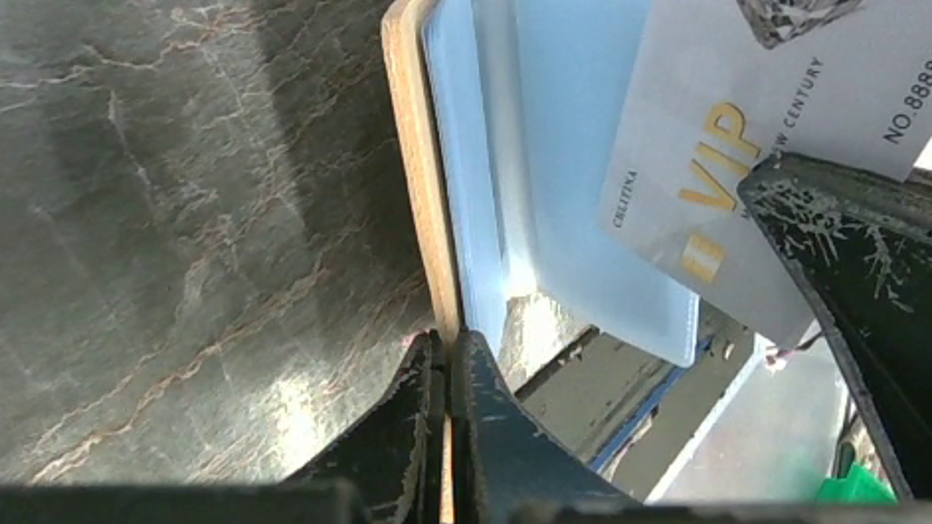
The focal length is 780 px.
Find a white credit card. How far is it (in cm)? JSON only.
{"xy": [796, 38], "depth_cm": 13.2}
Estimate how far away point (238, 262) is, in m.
0.156
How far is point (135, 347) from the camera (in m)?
0.141
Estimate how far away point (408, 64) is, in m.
0.121
